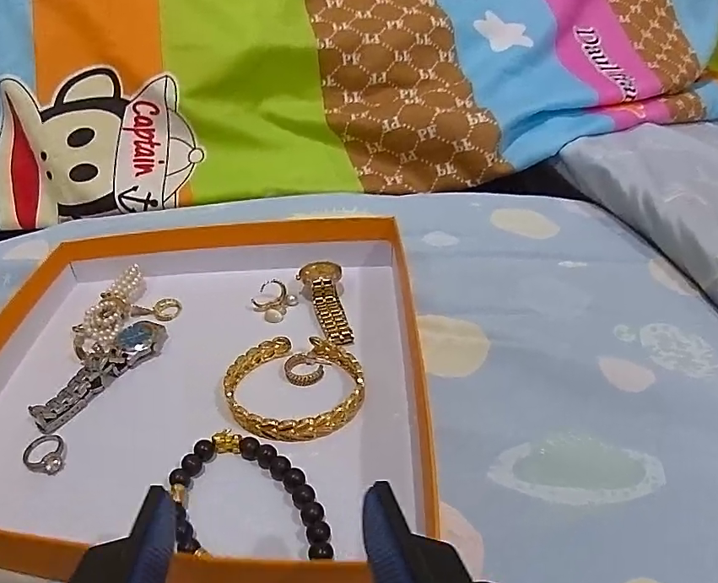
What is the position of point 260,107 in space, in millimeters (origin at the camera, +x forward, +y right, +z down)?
(477, -88, -179)

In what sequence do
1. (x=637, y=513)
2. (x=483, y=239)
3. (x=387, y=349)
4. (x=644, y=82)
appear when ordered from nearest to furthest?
(x=637, y=513) → (x=387, y=349) → (x=483, y=239) → (x=644, y=82)

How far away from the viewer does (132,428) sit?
0.199m

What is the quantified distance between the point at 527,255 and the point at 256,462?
22.2 cm

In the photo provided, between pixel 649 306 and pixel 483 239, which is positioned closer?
pixel 649 306

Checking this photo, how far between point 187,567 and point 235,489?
0.051m

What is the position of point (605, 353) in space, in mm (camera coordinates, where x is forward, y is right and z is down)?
(240, 124, 26)

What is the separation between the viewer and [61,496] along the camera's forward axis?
16.7 centimetres

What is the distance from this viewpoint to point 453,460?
0.187 metres

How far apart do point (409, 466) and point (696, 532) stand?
0.390 ft

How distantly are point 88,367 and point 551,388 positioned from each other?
8.40 inches

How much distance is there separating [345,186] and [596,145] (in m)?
0.234

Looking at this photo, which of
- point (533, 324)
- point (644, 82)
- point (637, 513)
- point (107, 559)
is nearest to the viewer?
point (107, 559)

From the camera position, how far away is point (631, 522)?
15.9 centimetres

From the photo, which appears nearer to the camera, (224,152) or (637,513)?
(637,513)

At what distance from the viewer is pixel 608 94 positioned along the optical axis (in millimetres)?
486

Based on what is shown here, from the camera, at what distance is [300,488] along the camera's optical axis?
0.551 ft

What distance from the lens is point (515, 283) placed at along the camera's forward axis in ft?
0.969

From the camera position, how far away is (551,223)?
14.76 inches

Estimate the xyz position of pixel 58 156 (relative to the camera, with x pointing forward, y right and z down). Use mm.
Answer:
(414, -268, -135)

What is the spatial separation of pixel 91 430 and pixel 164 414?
34 millimetres

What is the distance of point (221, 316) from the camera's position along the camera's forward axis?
266 millimetres

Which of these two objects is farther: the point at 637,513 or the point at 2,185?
the point at 2,185
